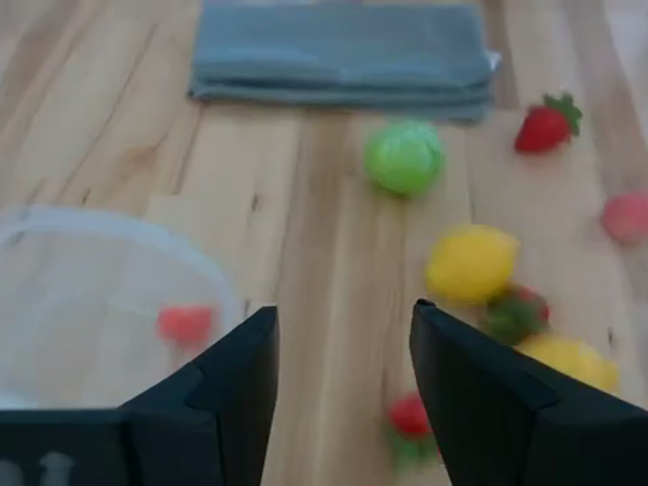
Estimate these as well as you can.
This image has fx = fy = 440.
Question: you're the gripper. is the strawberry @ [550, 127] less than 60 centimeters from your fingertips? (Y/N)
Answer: Y.

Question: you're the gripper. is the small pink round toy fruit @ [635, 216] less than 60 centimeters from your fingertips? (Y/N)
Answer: Y.

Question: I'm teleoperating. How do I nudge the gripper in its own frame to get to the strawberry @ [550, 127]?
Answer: 16.1 centimeters right / 3.1 centimeters up / 21.4 centimeters forward.

